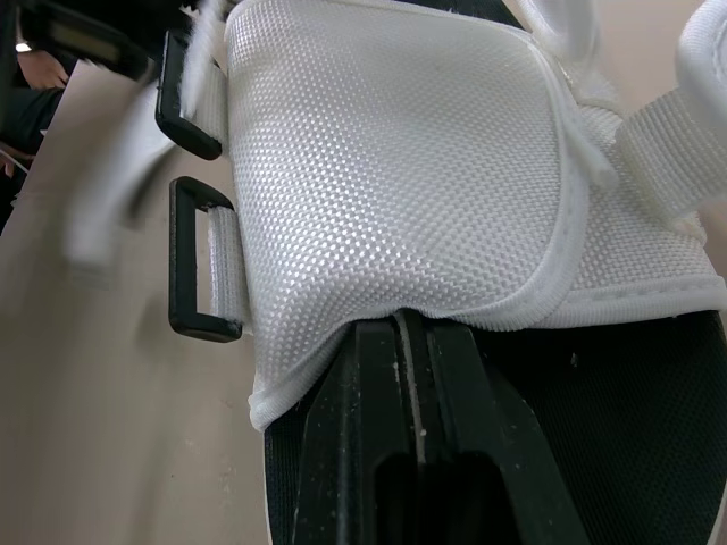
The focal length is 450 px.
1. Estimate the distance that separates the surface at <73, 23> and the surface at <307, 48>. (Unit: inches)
3.1in.
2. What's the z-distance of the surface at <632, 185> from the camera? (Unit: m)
0.095m.
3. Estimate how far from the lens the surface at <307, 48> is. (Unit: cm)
11.0cm.
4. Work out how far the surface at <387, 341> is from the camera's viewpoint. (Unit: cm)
6.7cm.
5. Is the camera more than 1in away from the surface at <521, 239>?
Yep.
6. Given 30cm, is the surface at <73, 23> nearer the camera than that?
Yep.
